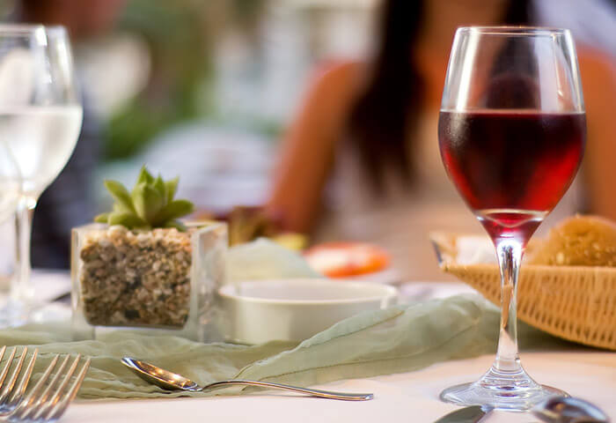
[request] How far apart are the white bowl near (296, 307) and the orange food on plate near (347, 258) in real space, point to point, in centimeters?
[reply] 26
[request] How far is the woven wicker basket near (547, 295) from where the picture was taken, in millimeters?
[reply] 805
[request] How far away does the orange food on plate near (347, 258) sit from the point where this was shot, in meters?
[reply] 1.07
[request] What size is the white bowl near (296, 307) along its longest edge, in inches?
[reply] 4
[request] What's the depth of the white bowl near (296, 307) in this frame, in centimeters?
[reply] 82
